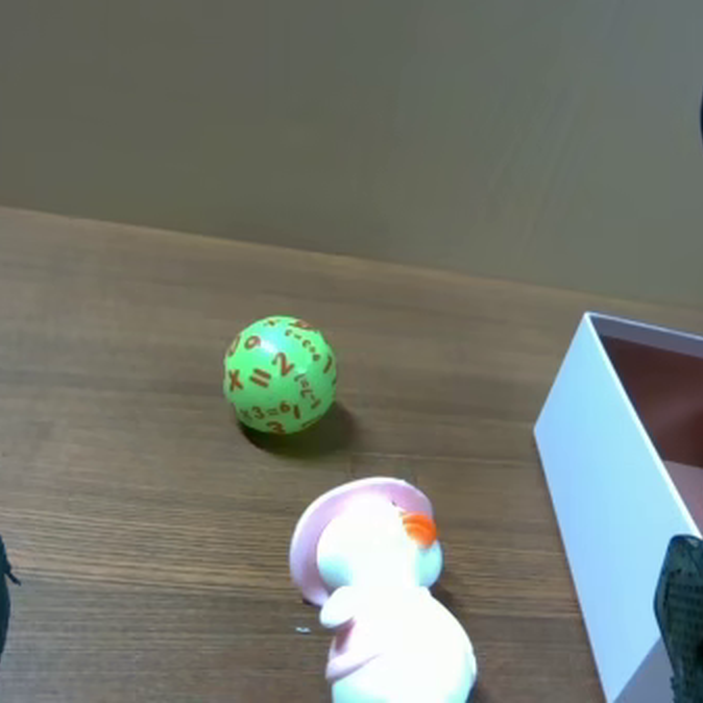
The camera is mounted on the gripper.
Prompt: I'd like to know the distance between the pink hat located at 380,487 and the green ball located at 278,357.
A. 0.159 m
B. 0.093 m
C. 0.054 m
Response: B

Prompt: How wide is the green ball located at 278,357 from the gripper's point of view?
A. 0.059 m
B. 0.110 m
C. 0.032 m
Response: A

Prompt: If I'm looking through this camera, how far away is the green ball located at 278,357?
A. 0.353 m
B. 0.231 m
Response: A

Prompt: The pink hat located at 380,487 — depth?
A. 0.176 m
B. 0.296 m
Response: B

